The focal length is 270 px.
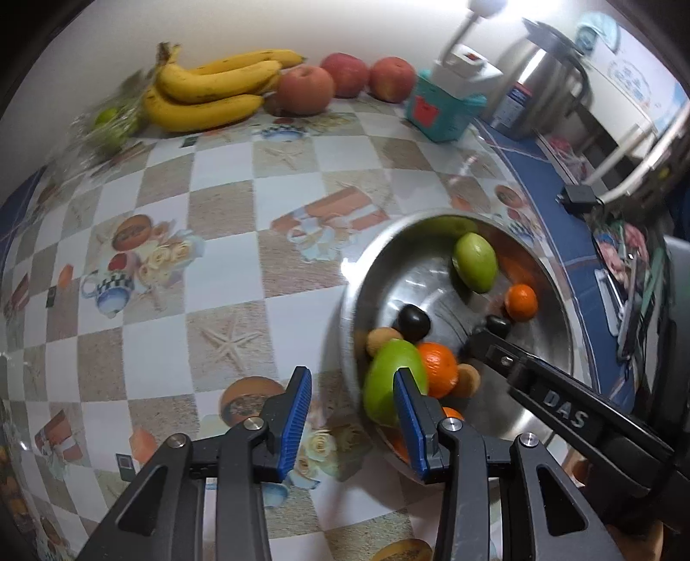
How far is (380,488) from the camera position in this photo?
16.3 cm

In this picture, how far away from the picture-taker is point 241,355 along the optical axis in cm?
17.9

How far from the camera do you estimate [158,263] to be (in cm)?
18.5

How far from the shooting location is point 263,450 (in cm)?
6.5

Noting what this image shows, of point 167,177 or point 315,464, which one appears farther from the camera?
point 167,177

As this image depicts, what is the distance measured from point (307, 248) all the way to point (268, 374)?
10.5cm

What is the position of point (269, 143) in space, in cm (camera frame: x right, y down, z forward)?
(-8.8, -17.7, 24.4)

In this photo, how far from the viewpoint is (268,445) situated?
0.067 metres

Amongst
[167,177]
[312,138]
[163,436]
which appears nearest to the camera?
[163,436]

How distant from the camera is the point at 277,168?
23.4 centimetres

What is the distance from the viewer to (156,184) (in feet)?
0.675

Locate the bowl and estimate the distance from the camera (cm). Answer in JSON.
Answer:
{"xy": [349, 294], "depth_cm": 17.3}

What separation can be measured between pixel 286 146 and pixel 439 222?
181 mm

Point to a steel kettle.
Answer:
(544, 86)

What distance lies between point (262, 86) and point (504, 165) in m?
0.365

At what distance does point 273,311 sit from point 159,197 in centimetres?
17.7

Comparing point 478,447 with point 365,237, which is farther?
point 365,237

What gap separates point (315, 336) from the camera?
19.3 cm

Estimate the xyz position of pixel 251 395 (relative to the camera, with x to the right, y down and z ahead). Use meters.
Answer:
(-0.070, 0.065, 0.171)
